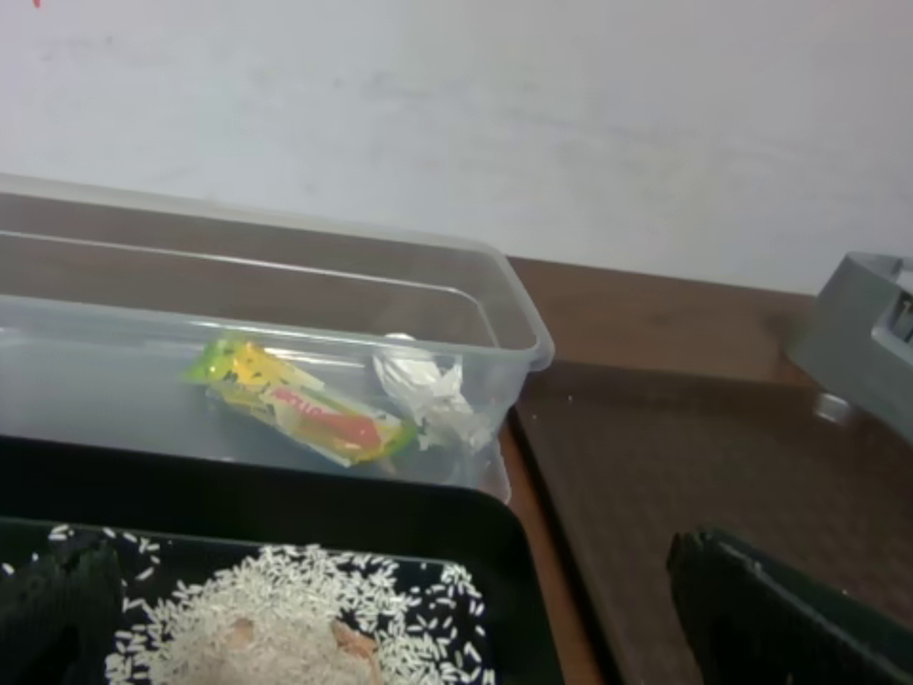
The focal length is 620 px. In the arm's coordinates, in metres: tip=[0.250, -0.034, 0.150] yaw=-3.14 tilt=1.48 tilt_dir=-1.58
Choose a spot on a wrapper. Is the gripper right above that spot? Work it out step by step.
Wrapper: at (307, 404)
Spot straight below the gripper: below the image
Error right in the image ≈ -0.018 m
Error up in the image ≈ 0.158 m
Image right, in the arm's axes = (cos(yaw), sin(yaw)) = (cos(-3.14), sin(-3.14)) = (-1.000, -0.002)
Image up, in the arm's axes = (-sin(yaw), cos(yaw)) = (0.002, -1.000)
Move = error right × image right + error up × image up = -0.018 × (-1.000, -0.002) + 0.158 × (0.002, -1.000) = (0.018, -0.158) m
New position = tip + move = (0.250, -0.034) + (0.018, -0.158) = (0.268, -0.192) m
Length of the move = √(0.018² + (-0.158)²) = 0.159 m
Lined up (within 0.02 m)? 0.159 ≥ 0.02, so no
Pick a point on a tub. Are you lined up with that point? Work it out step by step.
Tub: at (8, 303)
Spot straight below the gripper: below the image
Error right in the image ≈ -0.137 m
Error up in the image ≈ 0.143 m
Image right, in the arm's axes = (cos(yaw), sin(yaw)) = (cos(-3.14), sin(-3.14)) = (-1.000, -0.002)
Image up, in the arm's axes = (-sin(yaw), cos(yaw)) = (0.002, -1.000)
Move = error right × image right + error up × image up = -0.137 × (-1.000, -0.002) + 0.143 × (0.002, -1.000) = (0.137, -0.143) m
New position = tip + move = (0.250, -0.034) + (0.137, -0.143) = (0.387, -0.177) m
Length of the move = √(0.137² + (-0.143)²) = 0.198 m
Lined up (within 0.02 m)? 0.198 ≥ 0.02, so no
